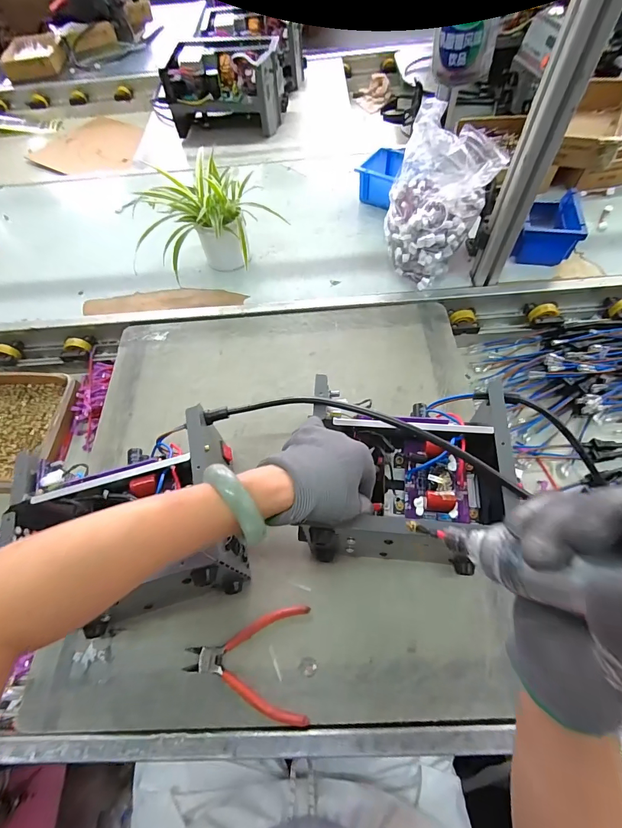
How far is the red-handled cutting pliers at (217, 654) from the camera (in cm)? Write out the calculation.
Opposite edges: (188, 648), (309, 726)
Real size across the view ≈ 16.4 cm
Size in the image = √((309 - 188)² + (726 - 648)²) = 144 px
Focal length ≈ 370 px
Depth = focal length · real size / size in the image = 370 · 16.4 / 144 = 42.1 cm
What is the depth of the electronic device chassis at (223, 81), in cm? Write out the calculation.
Opposite edges: (160, 85), (285, 85)
Real size across the view ≈ 32.8 cm
Size in the image = 285 - 160 = 125 px
Depth = focal length · real size / size in the image = 370 · 32.8 / 125 = 97.1 cm
